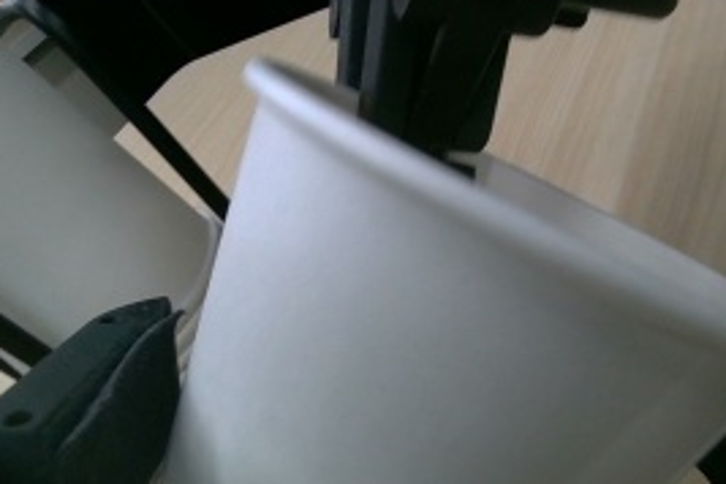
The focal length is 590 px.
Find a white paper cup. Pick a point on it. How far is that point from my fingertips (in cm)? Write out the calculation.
Where the fingertips would meet: pixel (412, 327), depth ≈ 11.4 cm
White paper cup: pixel (474, 368), depth ≈ 5.4 cm
Ahead = object depth − fingertip depth = 5.4 − 11.4 = -6.0 cm
Right of the fingertips ≈ 0.1 cm
Down from the fingertips ≈ 0.0 cm
Straight-line distance = √(ahead² + right² + down²) = √((-6.0)² + 0.1² + 0.0²) = 6.0 cm
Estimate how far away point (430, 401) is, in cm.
6.0
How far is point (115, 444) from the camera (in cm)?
7.2
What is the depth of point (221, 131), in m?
0.420
